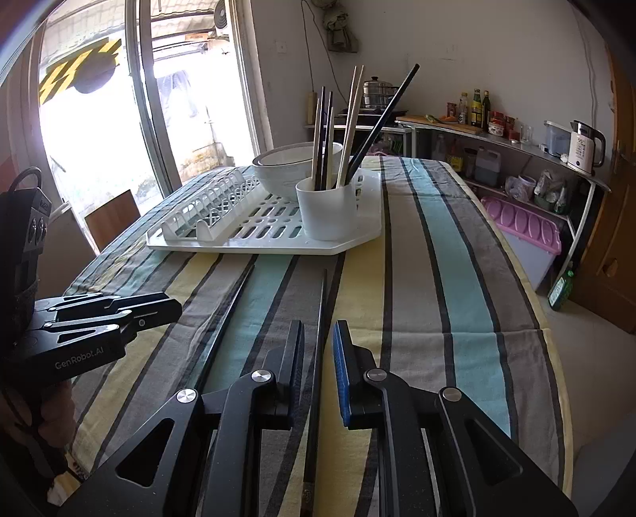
the depth at pixel <300, 277>? I need it in metres. Number only. 0.253
So how far away from us is pixel <470, 94> in this picture? I need it in metres. Number only. 0.997
Depth check: which is nearer the camera, pixel <348, 183> or pixel <417, 183>? pixel <348, 183>
Distance of pixel <236, 229> from camera < 0.5 m? Yes.
